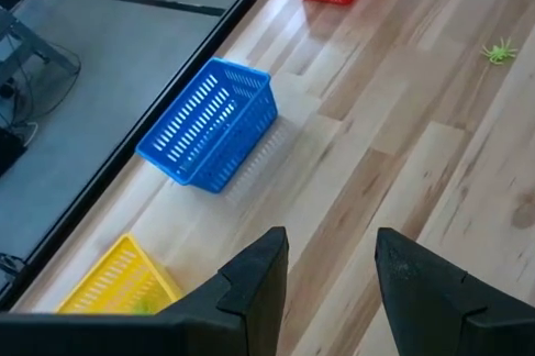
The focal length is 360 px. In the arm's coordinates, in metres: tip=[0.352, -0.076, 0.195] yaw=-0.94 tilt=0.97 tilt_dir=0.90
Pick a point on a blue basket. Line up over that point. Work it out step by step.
Blue basket: at (211, 128)
Spot straight below the gripper: (413, 343)
Offset right in the image ≈ -0.218 m
Offset up in the image ≈ 0.276 m
Image right, in the arm's axes = (cos(yaw), sin(yaw)) = (cos(-0.94), sin(-0.94)) = (0.590, -0.808)
Image up, in the arm's axes = (-sin(yaw), cos(yaw)) = (0.808, 0.590)
Move = offset right · image right + offset up · image up = -0.218 · (0.590, -0.808) + 0.276 · (0.808, 0.590) = (0.094, 0.339) m
Goal = tip + move = (0.352, -0.076) + (0.094, 0.339) = (0.446, 0.263) m
Length of the move = √(0.094² + 0.339²) = 0.352 m
Lined up before moving (within 0.02 m)? 0.352 ≥ 0.02, so no
